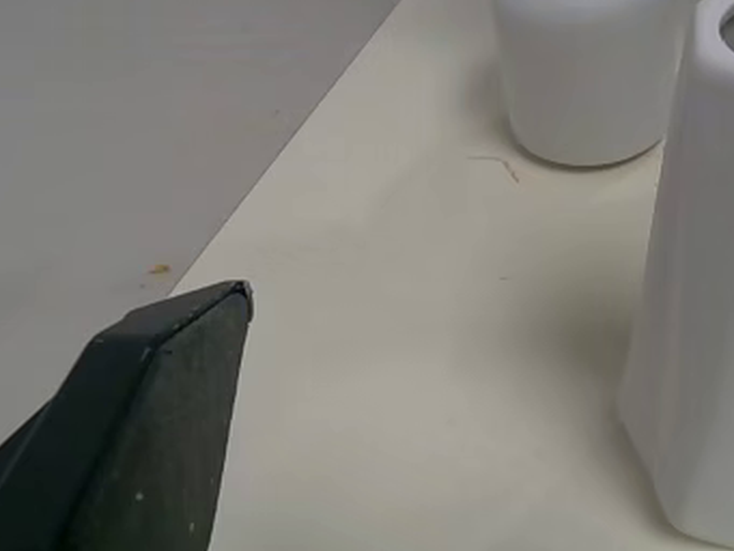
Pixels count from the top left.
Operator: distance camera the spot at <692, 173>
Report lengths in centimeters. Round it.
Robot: roughly 16 cm
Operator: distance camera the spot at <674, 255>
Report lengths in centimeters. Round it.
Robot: roughly 18 cm
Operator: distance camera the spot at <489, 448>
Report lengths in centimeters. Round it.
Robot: roughly 26 cm
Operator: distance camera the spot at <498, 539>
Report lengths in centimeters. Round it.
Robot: roughly 24 cm
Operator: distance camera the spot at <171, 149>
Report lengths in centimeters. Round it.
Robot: roughly 43 cm
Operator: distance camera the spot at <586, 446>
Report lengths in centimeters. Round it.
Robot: roughly 25 cm
